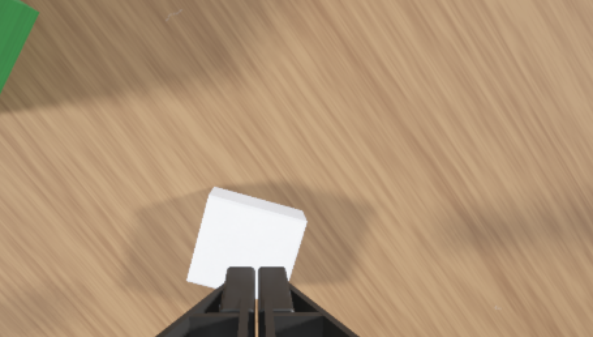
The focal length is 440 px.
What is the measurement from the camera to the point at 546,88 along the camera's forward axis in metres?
0.227

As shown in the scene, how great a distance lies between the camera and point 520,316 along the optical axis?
0.241 m

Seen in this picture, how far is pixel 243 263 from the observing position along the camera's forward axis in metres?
0.198

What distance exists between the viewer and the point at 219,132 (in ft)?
0.705

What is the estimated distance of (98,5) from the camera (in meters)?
0.203

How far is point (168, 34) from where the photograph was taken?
0.681 feet

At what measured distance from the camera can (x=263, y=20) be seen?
0.211m

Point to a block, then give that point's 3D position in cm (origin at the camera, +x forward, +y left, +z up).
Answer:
(244, 237), at (19.7, 2.5, -3.2)

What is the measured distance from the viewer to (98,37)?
0.205m
